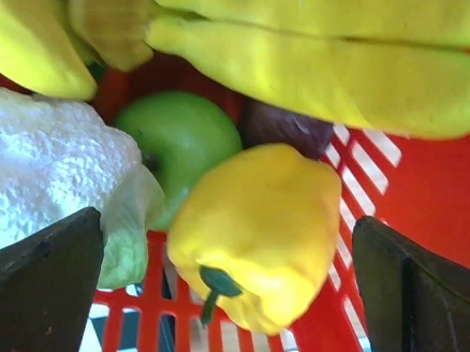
With the green leaf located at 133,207 as the reference, the yellow pepper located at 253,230 lies to the right in the picture.
The vertical direction in the picture that takes the yellow pepper to the green apple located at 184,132 is up.
The displacement taking the green apple located at 184,132 to the green leaf located at 133,207, expressed in the camera's left/right, up/down and forward/back, is 1.0 cm left, 3.1 cm down and 6.3 cm back.
